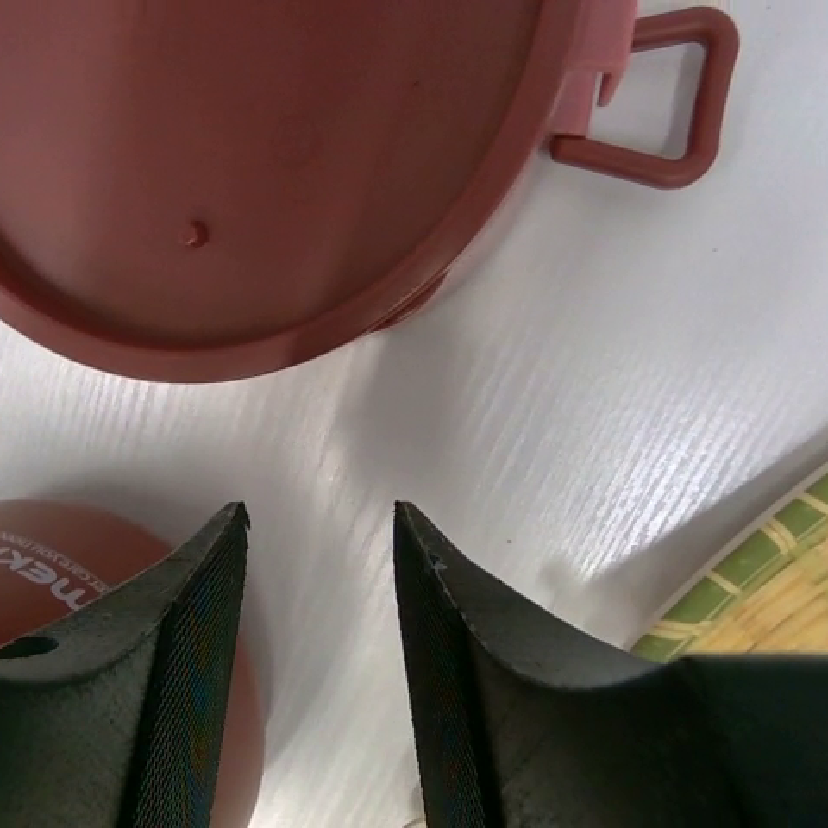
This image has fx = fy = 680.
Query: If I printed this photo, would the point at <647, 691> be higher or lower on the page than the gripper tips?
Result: lower
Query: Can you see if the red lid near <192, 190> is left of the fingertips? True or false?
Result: true
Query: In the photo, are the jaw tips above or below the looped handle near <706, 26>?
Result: below
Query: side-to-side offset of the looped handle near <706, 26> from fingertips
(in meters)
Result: 0.09m right
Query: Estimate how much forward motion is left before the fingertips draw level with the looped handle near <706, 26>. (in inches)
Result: 3in
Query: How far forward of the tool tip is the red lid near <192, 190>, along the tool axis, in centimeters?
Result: 4cm
